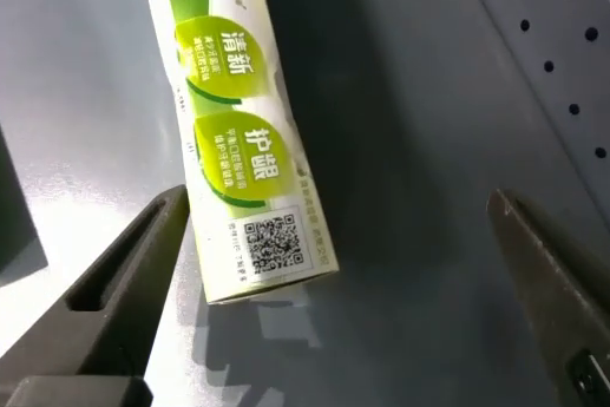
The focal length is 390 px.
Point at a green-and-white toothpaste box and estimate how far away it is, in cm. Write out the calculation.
Pixel: (258, 222)
Opposite edges: (183, 152), (296, 130)
Size in pixels = sqrt((296 - 183)**2 + (152 - 130)**2) = 115 px
True size ~ 3.4 cm
Distance from the camera = focal length * true size / size in pixels = 390 * 3.4 / 115 = 11.5 cm
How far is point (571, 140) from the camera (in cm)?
19.7
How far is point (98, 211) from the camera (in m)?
0.153
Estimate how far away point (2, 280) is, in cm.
14.3
